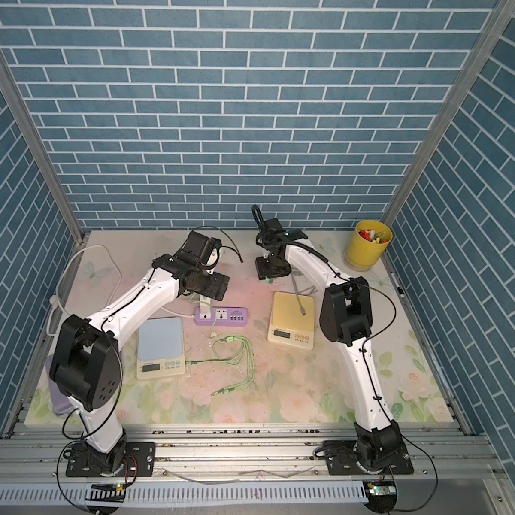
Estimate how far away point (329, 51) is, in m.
0.787
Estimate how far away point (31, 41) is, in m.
0.772
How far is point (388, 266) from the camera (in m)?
1.212
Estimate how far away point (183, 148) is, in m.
0.991
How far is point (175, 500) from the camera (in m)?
0.705
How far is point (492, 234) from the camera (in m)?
0.765
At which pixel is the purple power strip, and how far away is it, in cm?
(220, 315), 97.3 cm
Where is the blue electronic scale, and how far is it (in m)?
(159, 355), 0.895 m
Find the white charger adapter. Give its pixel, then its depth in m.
(204, 301), 0.940 m
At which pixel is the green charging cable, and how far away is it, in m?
(245, 344), 0.932 m
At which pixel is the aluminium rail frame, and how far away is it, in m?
(199, 469), 0.743 m
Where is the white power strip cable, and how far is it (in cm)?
(53, 297), 106.1 cm
